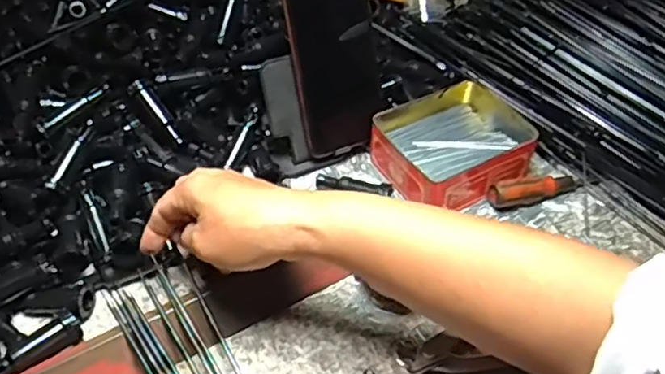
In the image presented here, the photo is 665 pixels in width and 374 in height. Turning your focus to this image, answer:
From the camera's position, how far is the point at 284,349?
1.479 feet

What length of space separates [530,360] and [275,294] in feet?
0.669

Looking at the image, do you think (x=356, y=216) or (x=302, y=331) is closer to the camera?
(x=356, y=216)

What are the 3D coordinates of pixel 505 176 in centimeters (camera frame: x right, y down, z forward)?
(15.1, -0.9, 54.2)

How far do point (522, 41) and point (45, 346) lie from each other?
0.496 meters

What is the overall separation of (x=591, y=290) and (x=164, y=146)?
15.11 inches

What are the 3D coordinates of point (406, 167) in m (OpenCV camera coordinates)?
(0.063, -0.016, 0.527)

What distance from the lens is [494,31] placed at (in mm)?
631

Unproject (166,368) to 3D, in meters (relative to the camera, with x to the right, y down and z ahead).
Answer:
(-0.108, 0.119, 0.419)

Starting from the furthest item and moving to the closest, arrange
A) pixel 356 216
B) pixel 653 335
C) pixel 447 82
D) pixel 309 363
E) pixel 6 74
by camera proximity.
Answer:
pixel 447 82 > pixel 6 74 > pixel 309 363 > pixel 356 216 > pixel 653 335

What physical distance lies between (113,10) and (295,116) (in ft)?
0.609

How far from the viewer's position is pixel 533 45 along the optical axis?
61.5cm

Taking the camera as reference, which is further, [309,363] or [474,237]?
[309,363]

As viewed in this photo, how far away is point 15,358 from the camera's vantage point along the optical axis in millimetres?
428

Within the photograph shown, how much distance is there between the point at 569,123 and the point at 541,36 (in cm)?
10.3

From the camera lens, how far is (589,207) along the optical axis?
542mm

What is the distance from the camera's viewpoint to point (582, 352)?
0.312m

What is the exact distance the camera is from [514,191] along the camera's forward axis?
531mm

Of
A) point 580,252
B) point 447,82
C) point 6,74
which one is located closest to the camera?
point 580,252

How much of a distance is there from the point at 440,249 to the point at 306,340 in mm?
158

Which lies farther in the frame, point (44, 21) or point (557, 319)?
point (44, 21)

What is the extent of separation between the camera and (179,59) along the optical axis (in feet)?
1.838

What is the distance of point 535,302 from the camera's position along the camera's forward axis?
0.318m
